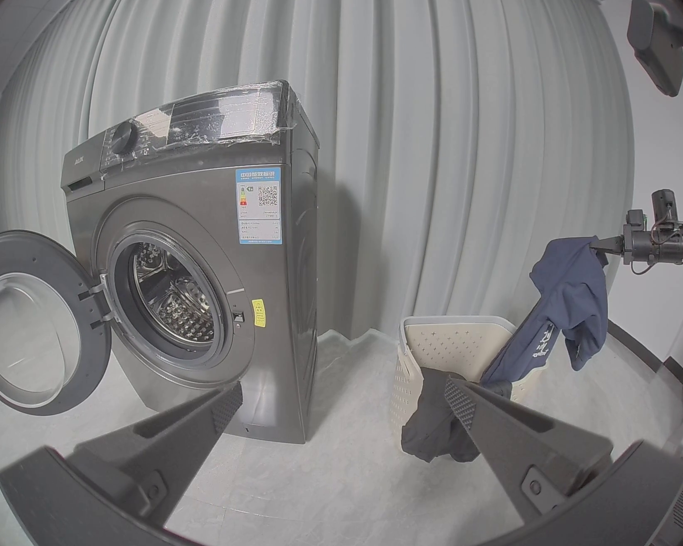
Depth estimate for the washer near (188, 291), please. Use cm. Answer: 67.2 centimeters
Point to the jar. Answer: not in this picture
